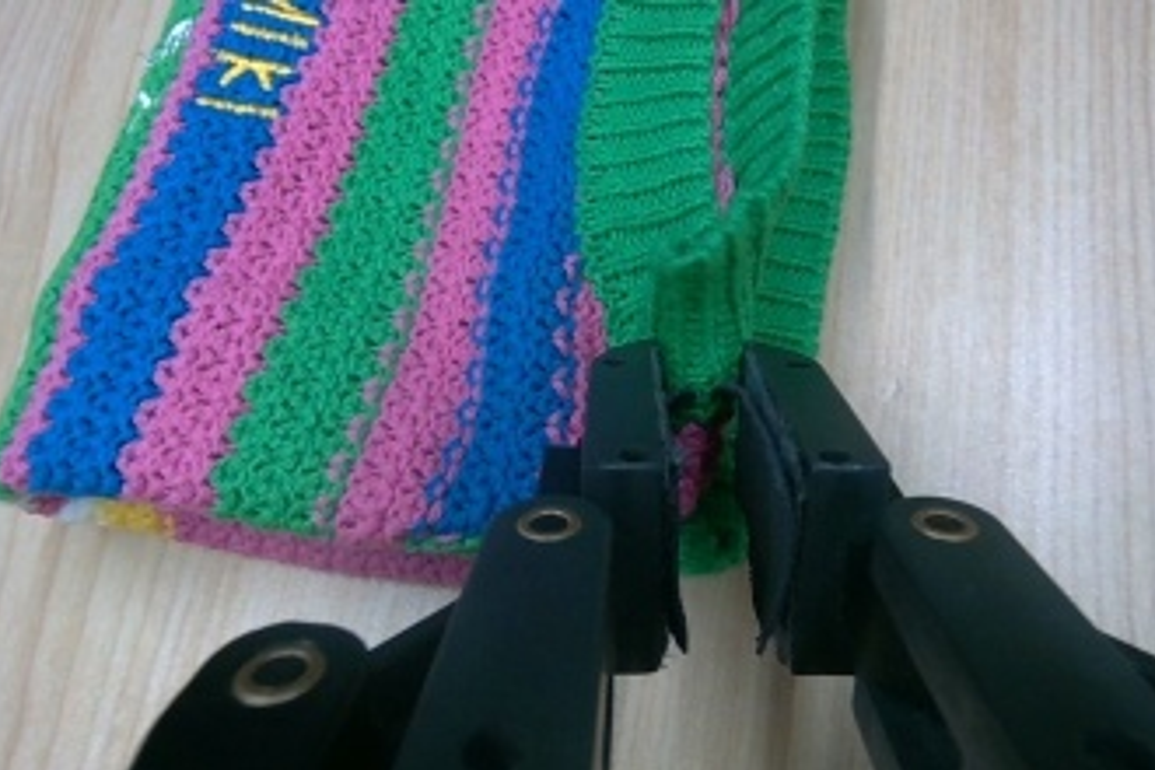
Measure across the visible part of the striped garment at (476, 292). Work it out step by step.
Real size ≈ 12.8 cm
Opposite edges: (43, 292), (820, 292)
Apparent size = 820 − 43 = 777 px
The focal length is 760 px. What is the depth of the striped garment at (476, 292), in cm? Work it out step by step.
Distance = focal length × real size / apparent size = 760 × 12.8 / 777 = 12.5 cm
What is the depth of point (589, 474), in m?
0.08
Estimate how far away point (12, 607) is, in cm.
13.2
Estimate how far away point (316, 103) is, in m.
0.14
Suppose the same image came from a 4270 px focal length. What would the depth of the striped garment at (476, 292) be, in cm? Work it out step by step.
Distance = focal length × real size / apparent size = 4270 × 12.8 / 777 = 70.3 cm
